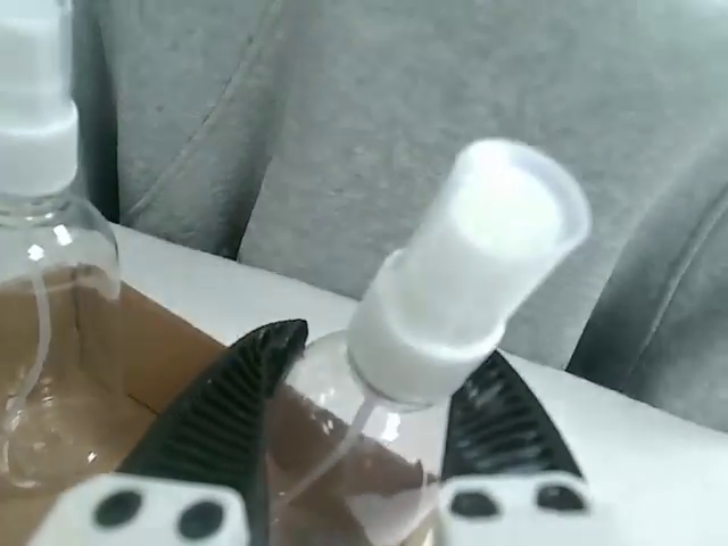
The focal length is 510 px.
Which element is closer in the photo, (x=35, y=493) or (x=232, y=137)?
(x=35, y=493)

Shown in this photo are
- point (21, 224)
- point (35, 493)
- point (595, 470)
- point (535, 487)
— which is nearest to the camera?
point (535, 487)

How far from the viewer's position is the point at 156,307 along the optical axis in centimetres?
17.7

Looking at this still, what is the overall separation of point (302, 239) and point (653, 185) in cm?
16.7

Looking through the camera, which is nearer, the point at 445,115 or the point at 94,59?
the point at 445,115

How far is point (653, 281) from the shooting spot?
0.861 feet

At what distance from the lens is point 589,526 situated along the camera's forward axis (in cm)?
7.1

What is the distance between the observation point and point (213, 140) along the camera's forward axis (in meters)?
0.285

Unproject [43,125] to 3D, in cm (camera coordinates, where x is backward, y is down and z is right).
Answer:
(-10.5, -3.0, -6.8)

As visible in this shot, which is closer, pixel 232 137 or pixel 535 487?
pixel 535 487

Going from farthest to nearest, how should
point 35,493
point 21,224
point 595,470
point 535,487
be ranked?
point 595,470
point 35,493
point 21,224
point 535,487

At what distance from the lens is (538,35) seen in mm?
201

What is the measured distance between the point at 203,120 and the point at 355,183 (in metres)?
0.097

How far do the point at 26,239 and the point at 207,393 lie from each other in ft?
0.210

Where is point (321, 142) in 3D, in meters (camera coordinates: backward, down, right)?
(-0.243, -0.062, -0.026)

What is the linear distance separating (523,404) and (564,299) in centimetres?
16.8

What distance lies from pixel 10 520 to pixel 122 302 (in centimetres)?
7.4

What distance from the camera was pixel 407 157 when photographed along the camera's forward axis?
237mm

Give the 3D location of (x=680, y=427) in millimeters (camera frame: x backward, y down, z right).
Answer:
(-271, 81, 161)

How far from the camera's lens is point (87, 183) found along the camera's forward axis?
1.114 ft

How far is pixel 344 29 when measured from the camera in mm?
216

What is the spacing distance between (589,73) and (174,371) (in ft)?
0.634

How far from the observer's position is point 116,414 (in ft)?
0.629
